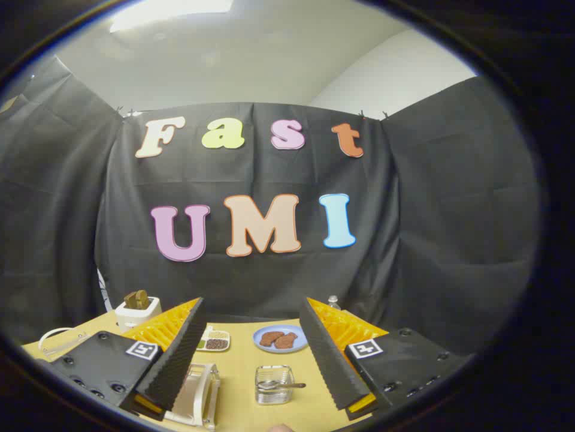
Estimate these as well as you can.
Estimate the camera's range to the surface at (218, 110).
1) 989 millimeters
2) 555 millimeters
1)

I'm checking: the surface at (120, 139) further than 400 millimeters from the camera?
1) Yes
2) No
1)

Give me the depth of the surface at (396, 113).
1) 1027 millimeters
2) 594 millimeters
1)

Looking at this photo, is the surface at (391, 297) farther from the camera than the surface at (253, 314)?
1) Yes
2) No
1)

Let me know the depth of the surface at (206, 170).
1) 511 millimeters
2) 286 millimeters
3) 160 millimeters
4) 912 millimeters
4)

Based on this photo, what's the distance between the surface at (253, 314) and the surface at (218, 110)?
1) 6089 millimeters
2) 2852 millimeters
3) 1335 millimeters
3)

